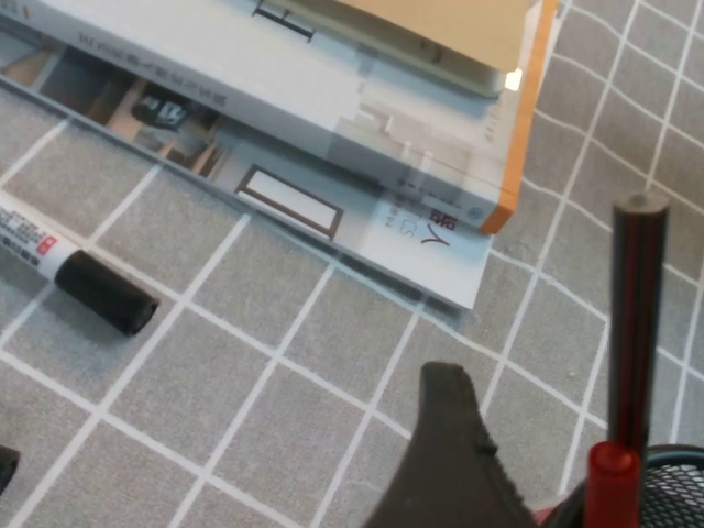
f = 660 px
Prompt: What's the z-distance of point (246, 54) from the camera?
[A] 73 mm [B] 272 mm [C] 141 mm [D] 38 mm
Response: [B] 272 mm

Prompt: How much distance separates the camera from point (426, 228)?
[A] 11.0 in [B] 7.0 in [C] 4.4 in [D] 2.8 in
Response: [A] 11.0 in

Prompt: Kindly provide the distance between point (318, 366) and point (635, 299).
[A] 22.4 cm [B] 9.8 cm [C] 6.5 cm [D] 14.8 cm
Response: [D] 14.8 cm

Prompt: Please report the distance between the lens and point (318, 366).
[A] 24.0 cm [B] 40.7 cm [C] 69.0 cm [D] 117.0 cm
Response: [A] 24.0 cm

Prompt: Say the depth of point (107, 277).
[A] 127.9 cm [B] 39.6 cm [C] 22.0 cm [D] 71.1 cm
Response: [C] 22.0 cm

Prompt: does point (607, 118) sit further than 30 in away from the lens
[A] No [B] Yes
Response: [A] No

